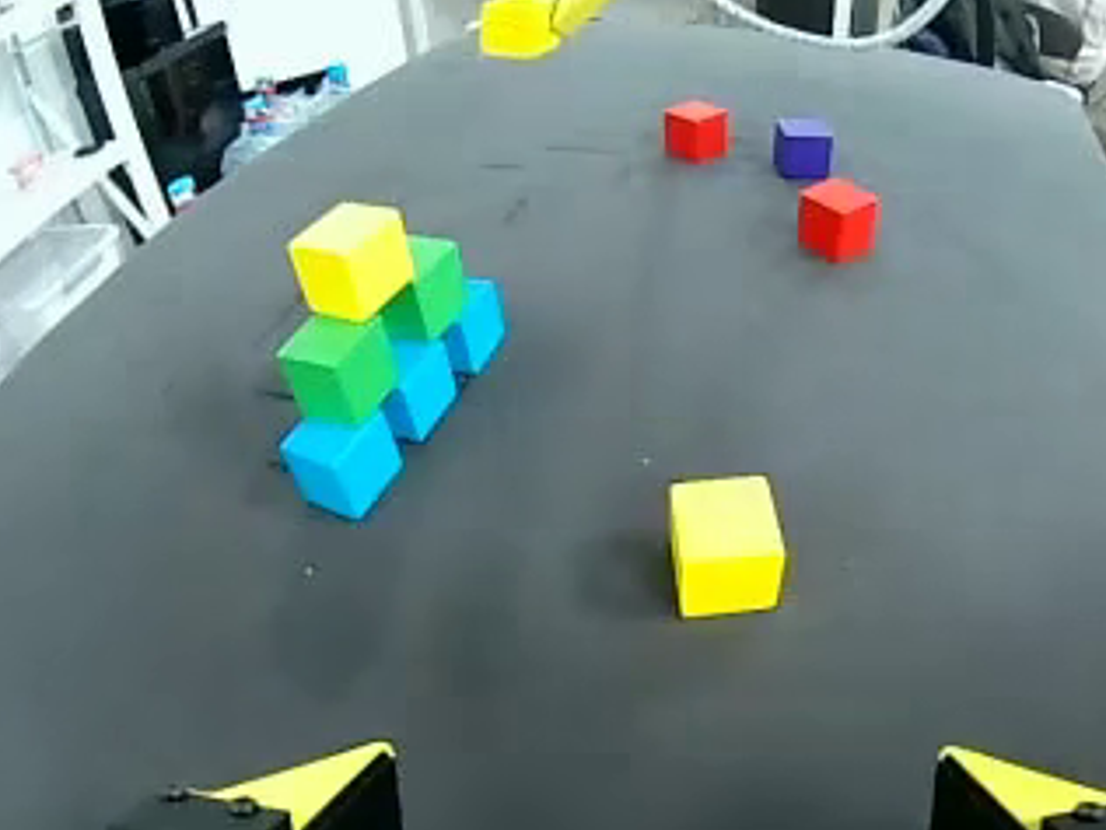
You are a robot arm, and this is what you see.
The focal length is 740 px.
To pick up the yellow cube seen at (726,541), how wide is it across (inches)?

approximately 1.2 inches

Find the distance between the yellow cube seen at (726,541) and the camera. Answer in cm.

approximately 21.1 centimetres

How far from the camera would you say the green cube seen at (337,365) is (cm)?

approximately 22.7 centimetres

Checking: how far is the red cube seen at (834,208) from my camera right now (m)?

approximately 0.342 metres

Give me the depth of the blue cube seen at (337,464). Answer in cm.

approximately 23.8 centimetres

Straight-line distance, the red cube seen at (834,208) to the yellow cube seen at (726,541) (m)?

approximately 0.214 metres

